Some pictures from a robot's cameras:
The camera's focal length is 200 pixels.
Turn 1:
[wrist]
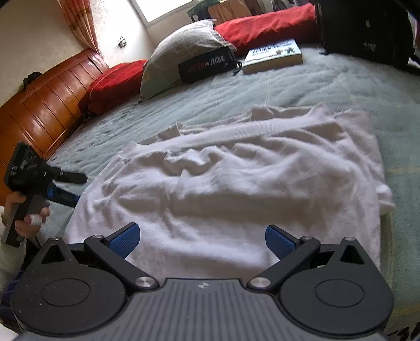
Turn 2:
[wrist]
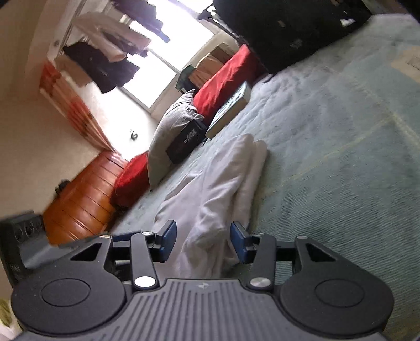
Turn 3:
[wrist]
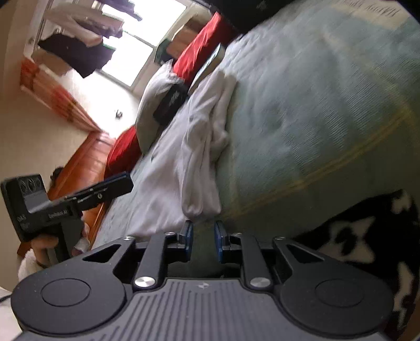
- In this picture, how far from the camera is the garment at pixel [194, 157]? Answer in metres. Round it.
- 0.19 metres
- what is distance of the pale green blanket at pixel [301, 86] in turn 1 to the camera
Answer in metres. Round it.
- 0.31 metres
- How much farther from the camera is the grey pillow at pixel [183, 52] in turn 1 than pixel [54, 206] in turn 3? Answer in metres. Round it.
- 0.49 metres
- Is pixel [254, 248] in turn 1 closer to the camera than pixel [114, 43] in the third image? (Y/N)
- Y
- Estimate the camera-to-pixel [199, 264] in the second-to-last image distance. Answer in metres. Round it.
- 0.14 metres
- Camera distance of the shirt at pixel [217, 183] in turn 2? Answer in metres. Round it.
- 0.21 metres
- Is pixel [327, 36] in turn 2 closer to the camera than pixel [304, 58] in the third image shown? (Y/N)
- N
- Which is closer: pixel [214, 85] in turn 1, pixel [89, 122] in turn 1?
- pixel [214, 85] in turn 1
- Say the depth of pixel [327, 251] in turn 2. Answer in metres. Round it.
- 0.07 metres
